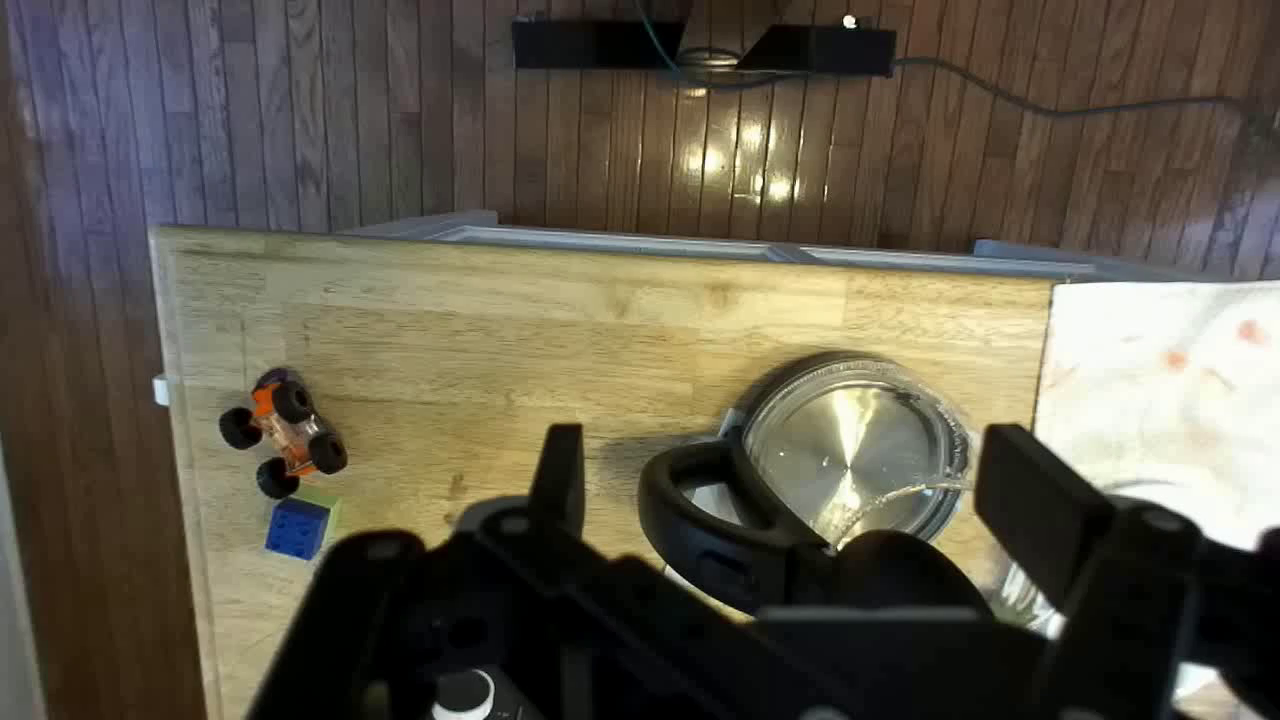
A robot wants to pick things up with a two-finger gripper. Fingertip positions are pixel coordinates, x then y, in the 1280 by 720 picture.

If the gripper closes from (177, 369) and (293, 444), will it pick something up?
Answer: No

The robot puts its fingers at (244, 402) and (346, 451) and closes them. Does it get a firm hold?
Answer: No

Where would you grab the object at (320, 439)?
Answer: [[242, 395], [354, 468]]

